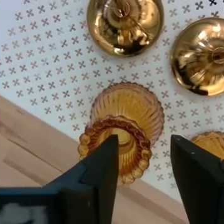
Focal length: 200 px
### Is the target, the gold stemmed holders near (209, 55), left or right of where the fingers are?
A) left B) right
B

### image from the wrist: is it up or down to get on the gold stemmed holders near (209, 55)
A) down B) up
B

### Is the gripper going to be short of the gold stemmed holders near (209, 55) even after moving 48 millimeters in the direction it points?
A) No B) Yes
B

